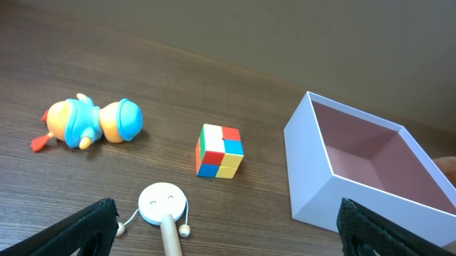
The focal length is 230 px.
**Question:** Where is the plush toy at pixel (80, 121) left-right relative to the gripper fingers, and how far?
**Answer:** Left by 17.1 cm

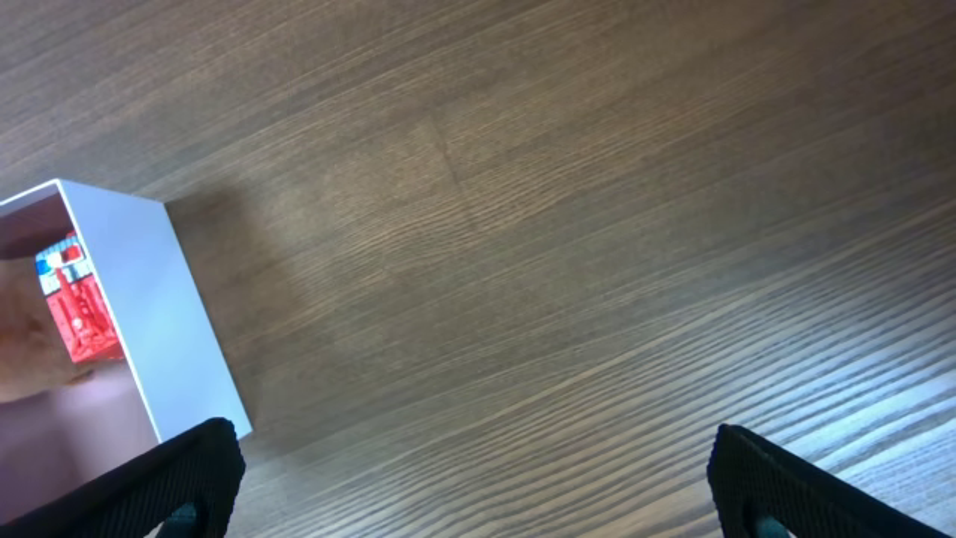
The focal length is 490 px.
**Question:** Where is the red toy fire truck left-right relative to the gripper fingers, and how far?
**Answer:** Left by 25.7 cm

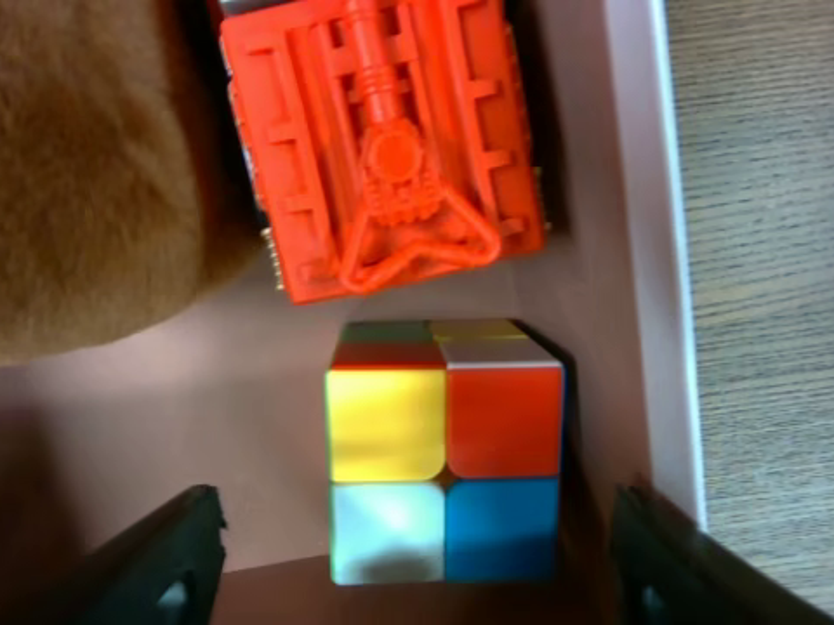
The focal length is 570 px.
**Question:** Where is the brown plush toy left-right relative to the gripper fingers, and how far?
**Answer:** Left by 5.6 cm

